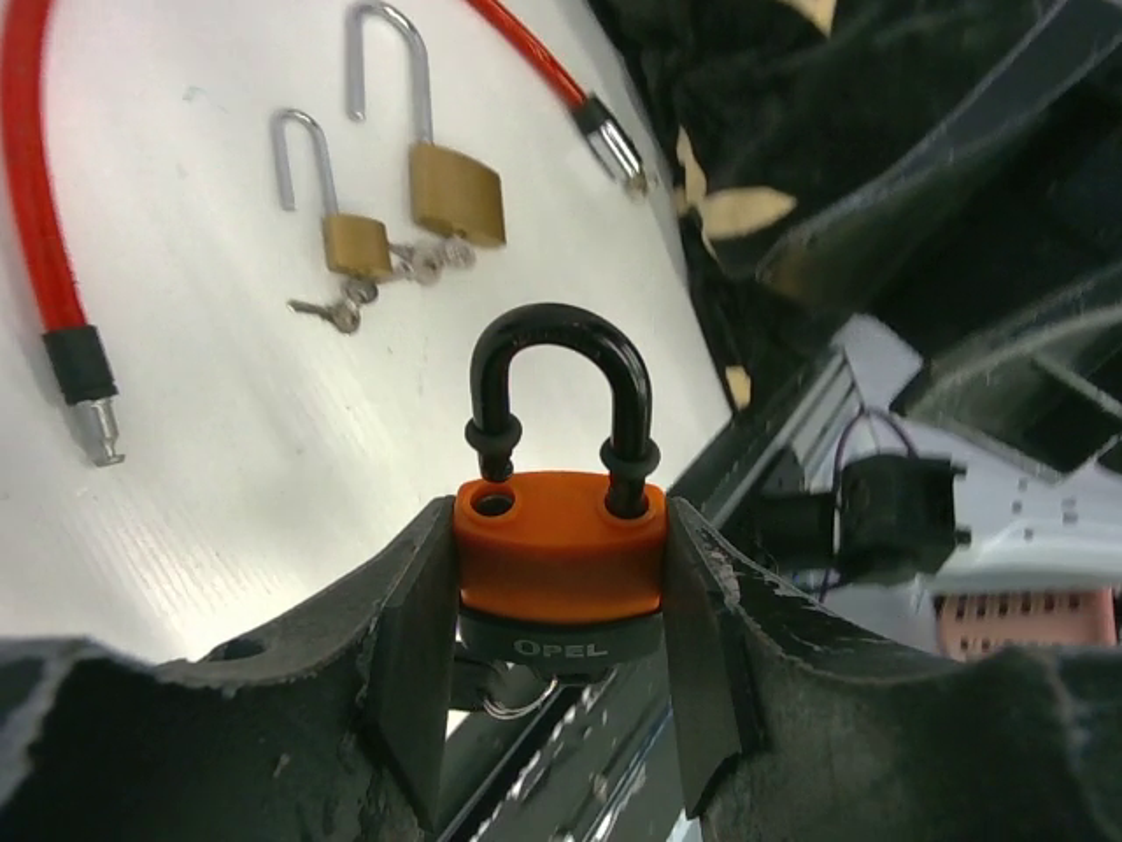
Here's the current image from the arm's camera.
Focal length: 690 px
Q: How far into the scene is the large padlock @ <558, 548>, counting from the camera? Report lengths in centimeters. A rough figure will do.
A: Roughly 12 cm
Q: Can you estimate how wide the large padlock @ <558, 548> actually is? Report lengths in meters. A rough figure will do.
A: Roughly 0.04 m
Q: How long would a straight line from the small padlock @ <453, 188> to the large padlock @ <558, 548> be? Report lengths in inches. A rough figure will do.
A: Roughly 12 in
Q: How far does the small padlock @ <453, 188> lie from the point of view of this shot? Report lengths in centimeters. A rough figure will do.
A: Roughly 37 cm
